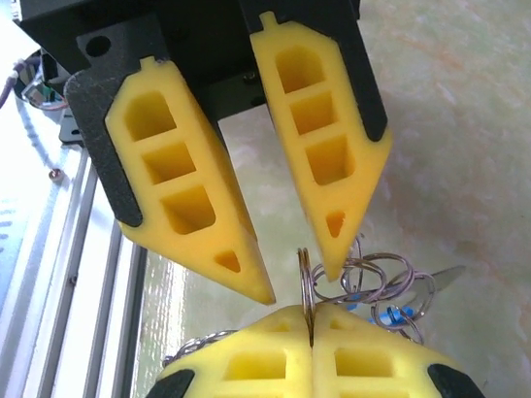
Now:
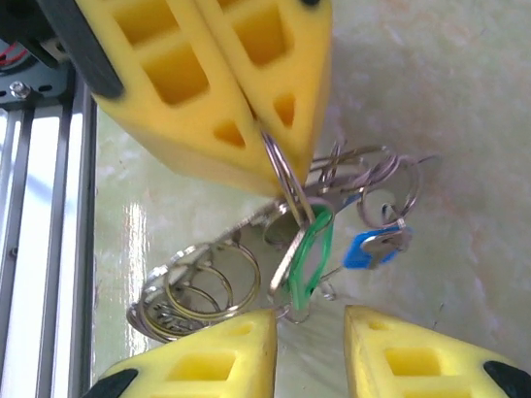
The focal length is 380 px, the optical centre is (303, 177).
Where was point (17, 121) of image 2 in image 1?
[89, 157]
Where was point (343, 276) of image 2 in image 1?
hidden
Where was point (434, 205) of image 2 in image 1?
[481, 272]
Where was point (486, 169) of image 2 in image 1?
out of view
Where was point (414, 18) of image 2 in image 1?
[467, 78]
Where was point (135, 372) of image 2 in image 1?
on the gripper
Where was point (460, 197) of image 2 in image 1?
[509, 266]
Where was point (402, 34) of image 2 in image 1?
[455, 93]
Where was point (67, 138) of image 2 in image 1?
hidden
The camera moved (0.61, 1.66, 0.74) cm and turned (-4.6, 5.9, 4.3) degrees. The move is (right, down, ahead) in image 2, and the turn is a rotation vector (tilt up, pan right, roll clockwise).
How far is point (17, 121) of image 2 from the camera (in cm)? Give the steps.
In image 1: (89, 157)
Lens distortion: small
With the camera's turn undone = (89, 157) rotated by (4.6, -5.9, -4.3) degrees = (30, 143)
Parallax in y = 143 − 121 = 22 px
Pixels from centre = 143 − 177 = -34 px
Depth = (focal length × move down − pixels from centre × move ahead) ÷ parallax = (380 × 1.66 − (-34) × 0.74) ÷ 22 = (630.8 − (-25.16)) ÷ 22 = 655.96 ÷ 22 = 29.8 cm
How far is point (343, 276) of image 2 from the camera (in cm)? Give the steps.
In image 1: hidden, so can't triangulate
Estimated depth ≈ 26.0 cm
